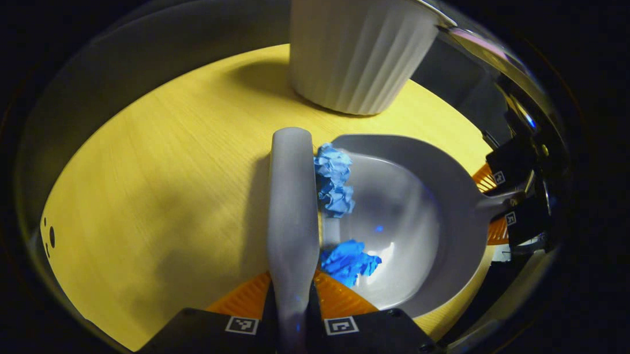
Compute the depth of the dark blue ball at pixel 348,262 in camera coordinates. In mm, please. Approximately 129 mm
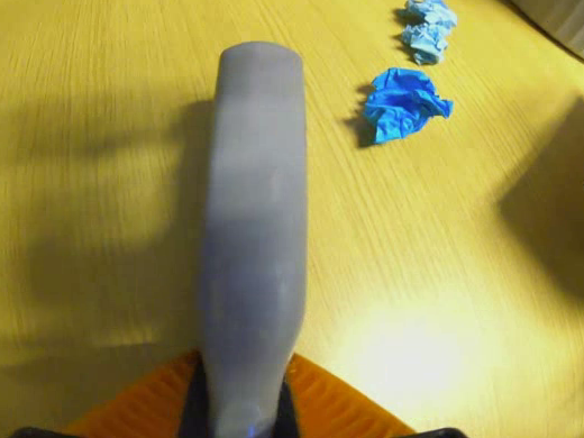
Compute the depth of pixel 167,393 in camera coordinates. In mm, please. Approximately 100 mm
